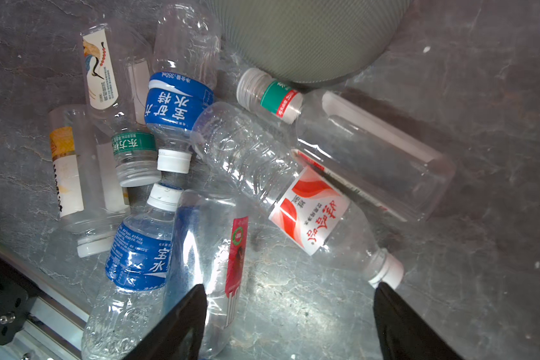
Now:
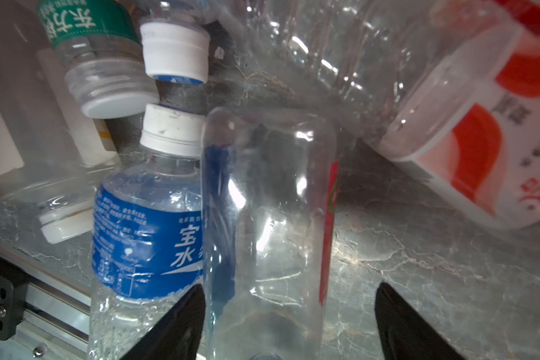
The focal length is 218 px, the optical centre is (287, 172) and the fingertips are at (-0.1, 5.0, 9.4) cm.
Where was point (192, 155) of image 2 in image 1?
[172, 210]
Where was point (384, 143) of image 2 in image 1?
[260, 211]
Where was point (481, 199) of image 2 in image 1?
[296, 239]
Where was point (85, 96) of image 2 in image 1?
[124, 177]
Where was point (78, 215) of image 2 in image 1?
[100, 240]
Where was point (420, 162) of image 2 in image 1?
[272, 220]
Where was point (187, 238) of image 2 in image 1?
[161, 255]
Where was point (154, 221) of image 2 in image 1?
[146, 243]
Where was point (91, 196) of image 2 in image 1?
[110, 230]
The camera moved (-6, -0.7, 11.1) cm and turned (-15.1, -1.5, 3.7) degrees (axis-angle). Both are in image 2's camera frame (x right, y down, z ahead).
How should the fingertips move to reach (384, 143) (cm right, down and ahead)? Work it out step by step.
In image 1: (260, 211)
Lens distortion: small
Corrected for the turn = (260, 211) rotated by (15.1, 1.5, -3.7) degrees = (267, 155)
Disparity in x = 267 - 384 = -117 px
Pixels from centre = 267 - 287 = -20 px
Depth = (focal length * move right - pixels from centre * move ahead) / disparity = (218 * (-6) - (-20) * 11.1) / (-117) = (-1308 - (-222)) / (-117) = -1086 / (-117) = 9.3 cm
Right of the camera = (x - centre x) * depth / focal length = (384 - 287) * 9.3 / 218 = 4.1 cm
Down from the camera = (y - centre y) * depth / focal length = (143 - 172) * 9.3 / 218 = -1.2 cm
From the fingertips = (right, down, depth) - fingertips = (4.1, -1.2, 9.3) - (-0.1, 5.0, 9.4) = (4.2, -6.2, -0.1) cm
Would closing now pinch that exact spot? no
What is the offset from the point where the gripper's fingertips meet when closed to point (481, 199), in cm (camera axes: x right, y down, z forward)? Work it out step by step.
In image 1: (296, 239)
Lens distortion: small
Corrected for the turn = (296, 239) rotated by (15.1, 1.5, -3.7) degrees = (304, 179)
Disparity in x = 304 - 481 = -177 px
Pixels from centre = 304 - 287 = 17 px
Depth = (focal length * move right - pixels from centre * move ahead) / disparity = (218 * (-6) - 17 * 11.1) / (-177) = (-1308 - 188.7) / (-177) = -1496.7 / (-177) = 8.5 cm
Right of the camera = (x - centre x) * depth / focal length = (481 - 287) * 8.5 / 218 = 7.6 cm
Down from the camera = (y - centre y) * depth / focal length = (199 - 172) * 8.5 / 218 = 1.1 cm
From the fingertips = (right, down, depth) - fingertips = (7.6, 1.1, 8.5) - (-0.1, 5.0, 9.4) = (7.7, -3.9, -0.9) cm
Would closing now pinch that exact spot? no
